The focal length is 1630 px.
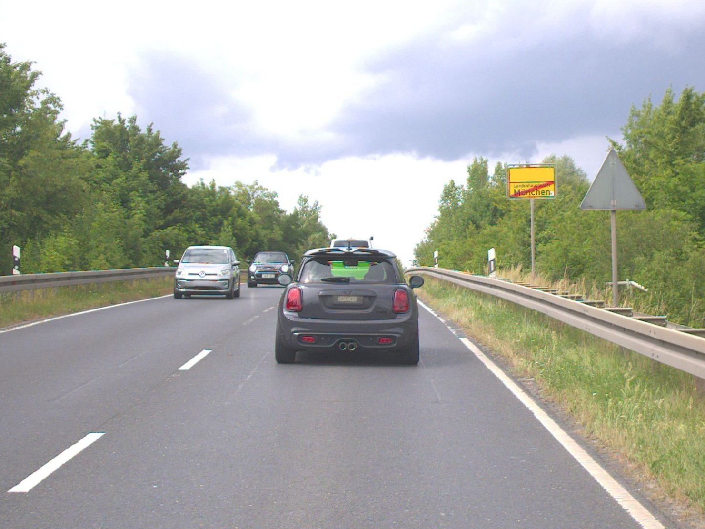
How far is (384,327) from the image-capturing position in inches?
738

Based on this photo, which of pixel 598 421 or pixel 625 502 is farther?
pixel 598 421

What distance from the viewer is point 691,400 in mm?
13509

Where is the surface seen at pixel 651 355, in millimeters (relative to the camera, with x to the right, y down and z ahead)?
(3093, 940, 16829)

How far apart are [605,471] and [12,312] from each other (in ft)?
62.3

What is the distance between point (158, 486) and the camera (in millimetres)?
10101

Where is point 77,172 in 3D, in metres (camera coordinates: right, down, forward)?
(-9.36, -3.10, 55.65)

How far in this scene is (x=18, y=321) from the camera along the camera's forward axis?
90.9 feet

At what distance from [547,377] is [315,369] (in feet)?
9.79

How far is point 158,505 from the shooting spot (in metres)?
9.39

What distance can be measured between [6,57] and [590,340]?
2514cm

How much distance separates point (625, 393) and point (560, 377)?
2.75m

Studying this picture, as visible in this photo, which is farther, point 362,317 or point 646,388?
point 362,317

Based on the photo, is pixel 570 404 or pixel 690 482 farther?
pixel 570 404

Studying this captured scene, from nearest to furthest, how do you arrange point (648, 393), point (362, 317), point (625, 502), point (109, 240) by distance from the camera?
point (625, 502), point (648, 393), point (362, 317), point (109, 240)

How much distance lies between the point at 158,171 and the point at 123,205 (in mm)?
13051

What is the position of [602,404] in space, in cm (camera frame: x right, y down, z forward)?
(216, 120, 1403)

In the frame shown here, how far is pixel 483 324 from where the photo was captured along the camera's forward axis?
27384mm

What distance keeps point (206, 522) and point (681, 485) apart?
9.66 feet

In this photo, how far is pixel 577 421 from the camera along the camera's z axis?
13798 millimetres

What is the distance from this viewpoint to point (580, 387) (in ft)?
51.1

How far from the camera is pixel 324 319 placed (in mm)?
18825

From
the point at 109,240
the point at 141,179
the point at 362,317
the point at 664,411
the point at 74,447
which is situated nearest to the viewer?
the point at 74,447
